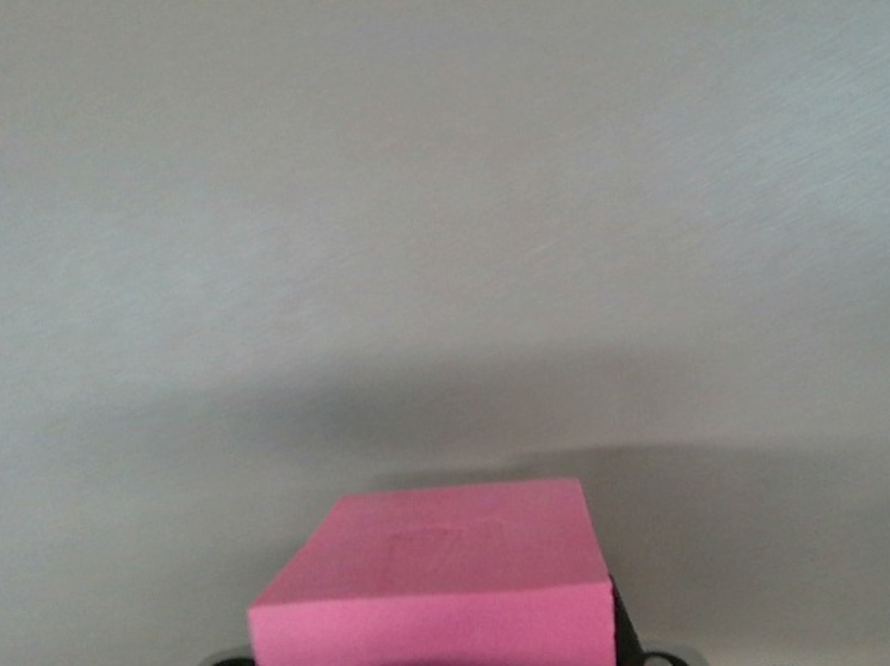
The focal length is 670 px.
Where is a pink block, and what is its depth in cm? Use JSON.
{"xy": [439, 618], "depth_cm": 10.8}
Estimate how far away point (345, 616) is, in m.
0.107
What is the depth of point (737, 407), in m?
0.199
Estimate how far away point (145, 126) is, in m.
0.222
